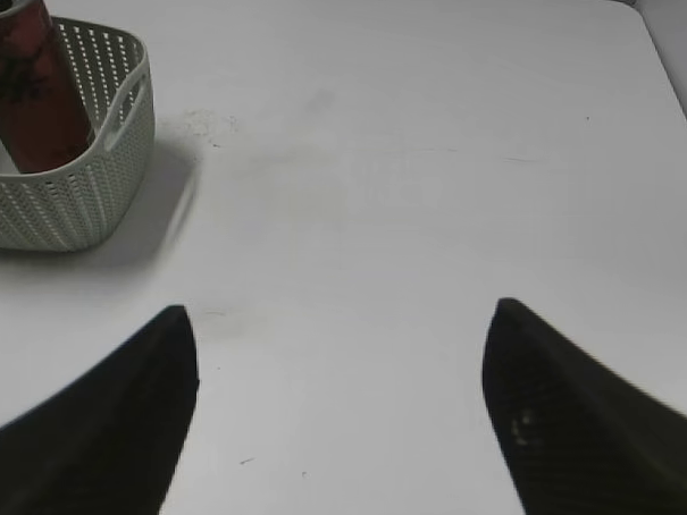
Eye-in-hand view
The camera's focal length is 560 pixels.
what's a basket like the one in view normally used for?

holding or carrying things

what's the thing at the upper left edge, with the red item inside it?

It's a light grey basket with small holes in its sides.

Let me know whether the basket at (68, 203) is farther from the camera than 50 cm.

Nope

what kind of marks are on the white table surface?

faint smudges and small dark specks

